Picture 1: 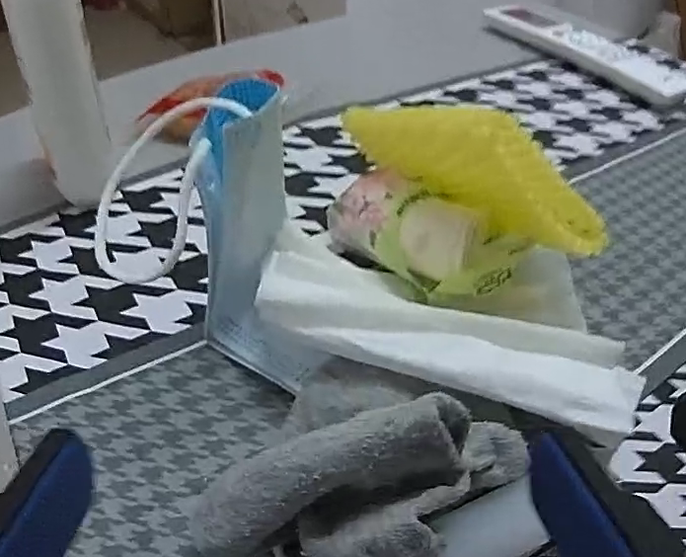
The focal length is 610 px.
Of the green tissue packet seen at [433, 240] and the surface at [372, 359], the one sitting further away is the green tissue packet seen at [433, 240].
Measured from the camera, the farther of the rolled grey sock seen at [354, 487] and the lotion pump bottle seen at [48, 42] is the lotion pump bottle.
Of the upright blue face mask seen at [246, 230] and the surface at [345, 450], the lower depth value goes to the surface at [345, 450].
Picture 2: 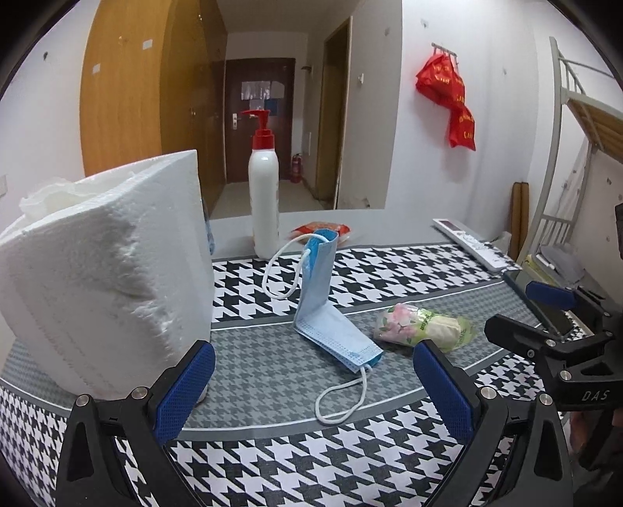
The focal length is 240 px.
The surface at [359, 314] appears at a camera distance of 25 centimetres.
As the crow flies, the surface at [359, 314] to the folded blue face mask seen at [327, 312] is 4 centimetres.
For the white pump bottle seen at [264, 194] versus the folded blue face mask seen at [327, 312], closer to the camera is the folded blue face mask.
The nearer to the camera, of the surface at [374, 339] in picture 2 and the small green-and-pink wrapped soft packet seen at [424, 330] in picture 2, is the small green-and-pink wrapped soft packet seen at [424, 330] in picture 2.
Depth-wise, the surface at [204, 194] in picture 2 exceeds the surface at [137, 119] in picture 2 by 124 centimetres.
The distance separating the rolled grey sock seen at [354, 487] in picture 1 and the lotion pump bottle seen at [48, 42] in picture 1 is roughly 23 centimetres.
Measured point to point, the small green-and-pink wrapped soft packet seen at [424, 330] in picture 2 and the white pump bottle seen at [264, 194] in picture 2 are 23 centimetres apart.
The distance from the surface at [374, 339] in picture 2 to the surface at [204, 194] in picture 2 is 229 centimetres.
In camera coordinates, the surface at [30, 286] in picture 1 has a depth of 25 centimetres.
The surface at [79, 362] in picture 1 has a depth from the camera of 22 centimetres.
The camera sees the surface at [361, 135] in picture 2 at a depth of 148 centimetres.
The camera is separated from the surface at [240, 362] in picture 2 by 19 centimetres.
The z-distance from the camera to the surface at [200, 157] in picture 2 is 181 centimetres.
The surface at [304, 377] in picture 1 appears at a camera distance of 19 centimetres.
